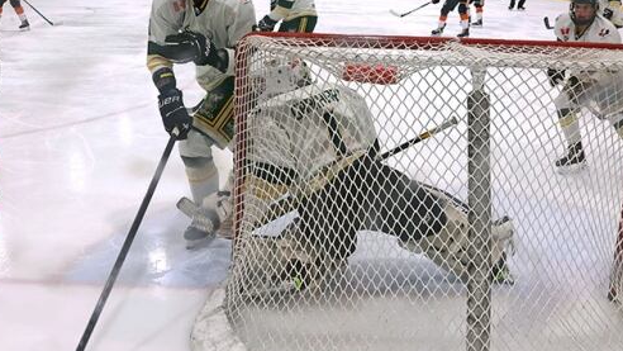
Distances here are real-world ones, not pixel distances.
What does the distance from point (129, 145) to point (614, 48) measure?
2.54 meters

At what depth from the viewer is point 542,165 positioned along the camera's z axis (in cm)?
203

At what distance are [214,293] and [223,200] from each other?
0.53 m

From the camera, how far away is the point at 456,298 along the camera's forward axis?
2126 mm

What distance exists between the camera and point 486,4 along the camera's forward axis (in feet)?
47.6

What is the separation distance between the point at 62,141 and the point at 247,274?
2118mm

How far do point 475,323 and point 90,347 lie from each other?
99 cm

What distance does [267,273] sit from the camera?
6.57ft

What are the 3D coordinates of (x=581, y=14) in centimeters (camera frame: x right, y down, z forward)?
(129, -77, 341)

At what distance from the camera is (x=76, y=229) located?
101 inches

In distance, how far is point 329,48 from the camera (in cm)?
173

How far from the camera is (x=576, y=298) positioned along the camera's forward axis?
84.6 inches

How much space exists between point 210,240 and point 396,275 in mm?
695

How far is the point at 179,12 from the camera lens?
7.98 ft

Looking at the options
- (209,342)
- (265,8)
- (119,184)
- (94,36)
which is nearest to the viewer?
(209,342)

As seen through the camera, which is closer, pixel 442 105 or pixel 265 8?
pixel 442 105

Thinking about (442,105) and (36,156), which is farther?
(36,156)

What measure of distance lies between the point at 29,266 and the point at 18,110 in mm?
2355

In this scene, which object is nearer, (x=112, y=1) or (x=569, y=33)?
(x=569, y=33)

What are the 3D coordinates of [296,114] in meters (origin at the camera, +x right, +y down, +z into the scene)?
(-0.04, -0.17, 1.97)

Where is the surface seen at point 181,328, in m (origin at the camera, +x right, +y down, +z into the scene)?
(-0.37, 0.43, 1.92)

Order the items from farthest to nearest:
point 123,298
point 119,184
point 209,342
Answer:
1. point 119,184
2. point 123,298
3. point 209,342

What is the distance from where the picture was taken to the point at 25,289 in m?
2.09
